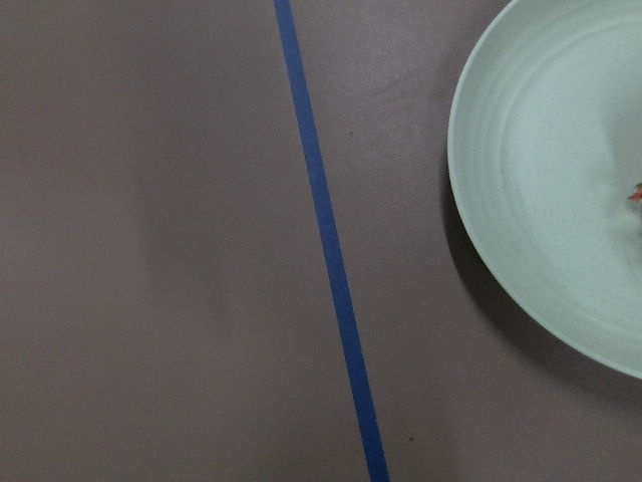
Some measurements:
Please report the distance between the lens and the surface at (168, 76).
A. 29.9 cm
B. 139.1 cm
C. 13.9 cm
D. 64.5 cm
A
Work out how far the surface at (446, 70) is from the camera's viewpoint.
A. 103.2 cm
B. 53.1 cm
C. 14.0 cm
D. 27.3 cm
D
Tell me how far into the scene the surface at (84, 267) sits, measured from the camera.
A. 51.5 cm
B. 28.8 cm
B
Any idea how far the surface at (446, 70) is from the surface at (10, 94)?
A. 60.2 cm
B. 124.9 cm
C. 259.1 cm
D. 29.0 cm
D
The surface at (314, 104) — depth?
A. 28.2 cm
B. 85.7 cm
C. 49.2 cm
A
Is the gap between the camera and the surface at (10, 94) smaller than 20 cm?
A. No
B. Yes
A
